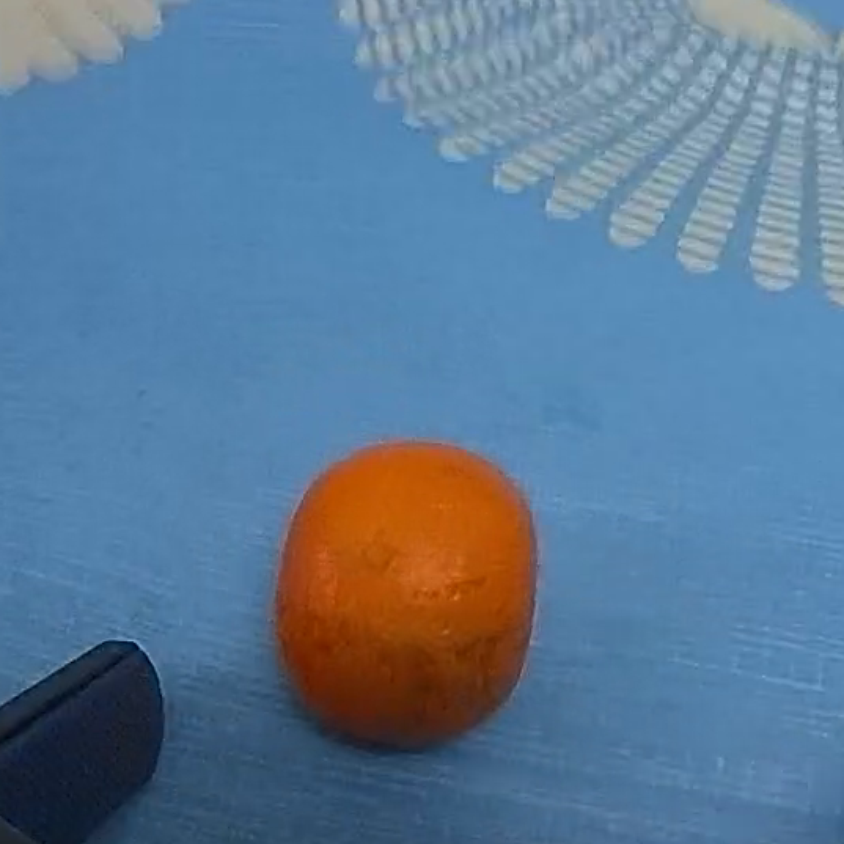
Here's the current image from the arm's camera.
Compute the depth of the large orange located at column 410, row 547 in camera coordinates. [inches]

I'd estimate 5.0 in.

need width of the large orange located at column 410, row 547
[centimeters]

Roughly 3.0 cm.

